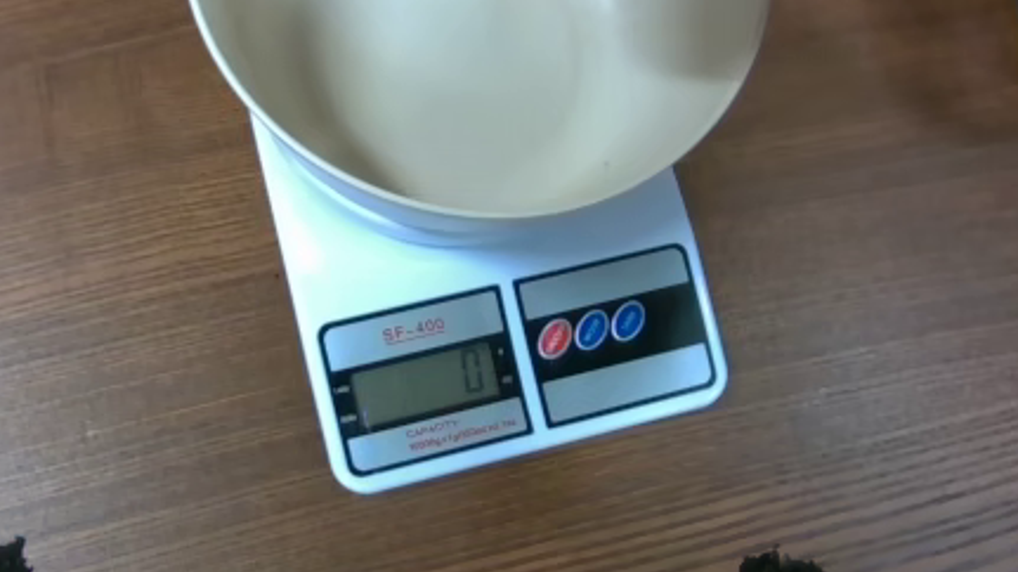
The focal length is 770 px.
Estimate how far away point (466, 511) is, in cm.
28.8
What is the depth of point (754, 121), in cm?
32.4
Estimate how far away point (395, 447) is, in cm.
27.3
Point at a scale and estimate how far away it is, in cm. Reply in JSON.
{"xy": [504, 348], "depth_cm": 27.9}
